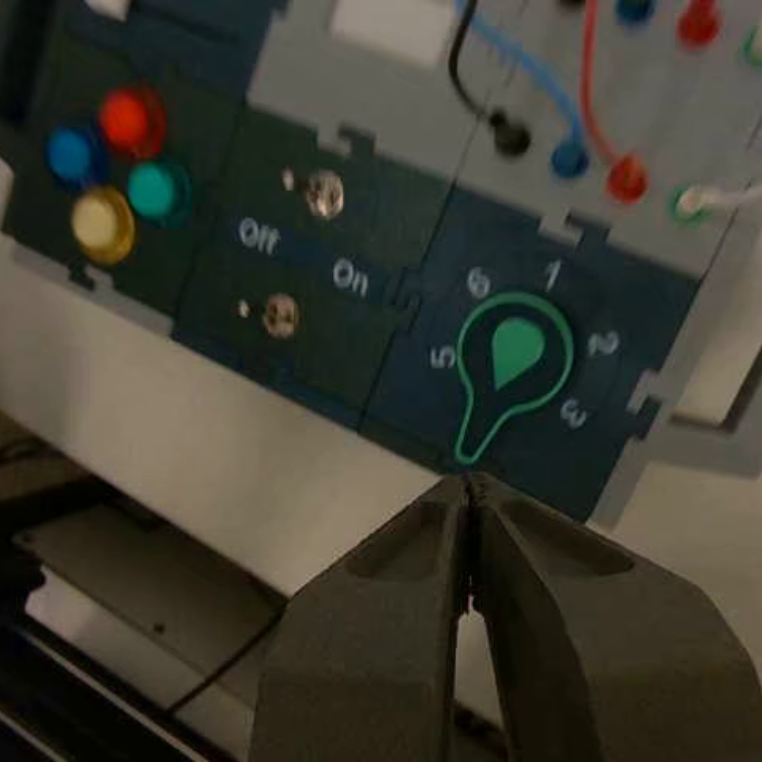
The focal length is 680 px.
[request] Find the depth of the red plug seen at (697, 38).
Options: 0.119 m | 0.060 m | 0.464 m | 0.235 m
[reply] 0.235 m
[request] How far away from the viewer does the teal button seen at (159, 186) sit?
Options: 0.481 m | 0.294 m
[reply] 0.294 m
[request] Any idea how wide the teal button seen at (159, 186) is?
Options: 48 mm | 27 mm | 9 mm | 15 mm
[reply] 27 mm
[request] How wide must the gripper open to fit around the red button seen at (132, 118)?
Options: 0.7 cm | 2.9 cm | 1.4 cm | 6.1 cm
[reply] 2.9 cm
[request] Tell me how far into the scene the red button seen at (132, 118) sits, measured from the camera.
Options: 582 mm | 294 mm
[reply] 294 mm
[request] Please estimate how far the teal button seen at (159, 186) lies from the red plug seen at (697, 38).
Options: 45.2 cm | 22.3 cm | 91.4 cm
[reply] 22.3 cm
